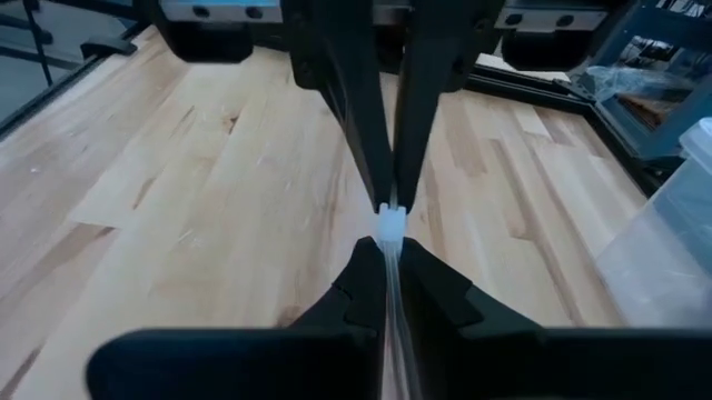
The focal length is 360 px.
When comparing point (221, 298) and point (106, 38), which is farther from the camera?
point (106, 38)

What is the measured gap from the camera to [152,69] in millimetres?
461

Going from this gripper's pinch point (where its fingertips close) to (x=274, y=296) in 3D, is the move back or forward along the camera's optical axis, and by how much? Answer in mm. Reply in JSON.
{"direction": "forward", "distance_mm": 163}

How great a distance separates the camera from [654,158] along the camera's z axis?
1.625 ft

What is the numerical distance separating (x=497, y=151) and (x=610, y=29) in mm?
351

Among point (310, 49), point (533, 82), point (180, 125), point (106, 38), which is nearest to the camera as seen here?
point (310, 49)

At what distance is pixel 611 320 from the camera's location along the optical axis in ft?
1.048

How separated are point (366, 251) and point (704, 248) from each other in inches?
12.48

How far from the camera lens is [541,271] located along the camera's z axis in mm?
344

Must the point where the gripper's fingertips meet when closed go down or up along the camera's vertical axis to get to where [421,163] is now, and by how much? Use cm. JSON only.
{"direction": "up", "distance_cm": 2.9}

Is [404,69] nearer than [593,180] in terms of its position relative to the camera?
Yes

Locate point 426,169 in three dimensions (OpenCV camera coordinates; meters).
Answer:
(0.085, -0.034, 0.423)

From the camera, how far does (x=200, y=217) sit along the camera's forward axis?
31.0 cm

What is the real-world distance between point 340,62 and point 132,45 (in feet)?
1.663

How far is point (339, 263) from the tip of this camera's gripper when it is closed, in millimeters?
201

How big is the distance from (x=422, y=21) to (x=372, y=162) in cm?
4.8

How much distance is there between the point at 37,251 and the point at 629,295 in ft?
1.618

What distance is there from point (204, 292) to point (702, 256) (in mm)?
375

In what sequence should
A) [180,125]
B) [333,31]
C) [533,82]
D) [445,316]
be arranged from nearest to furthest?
1. [445,316]
2. [333,31]
3. [180,125]
4. [533,82]

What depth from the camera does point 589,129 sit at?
0.586 m

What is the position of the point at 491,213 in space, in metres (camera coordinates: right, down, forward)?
(0.149, 0.016, 0.391)

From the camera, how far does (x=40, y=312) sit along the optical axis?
0.757 feet

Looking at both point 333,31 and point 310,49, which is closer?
point 333,31

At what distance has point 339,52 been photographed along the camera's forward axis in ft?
0.370

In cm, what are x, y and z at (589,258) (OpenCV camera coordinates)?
(24.4, 6.2, 37.0)

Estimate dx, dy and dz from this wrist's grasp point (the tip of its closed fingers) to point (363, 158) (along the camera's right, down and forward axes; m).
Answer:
(-0.008, -0.031, 0.004)

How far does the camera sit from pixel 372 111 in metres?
0.112
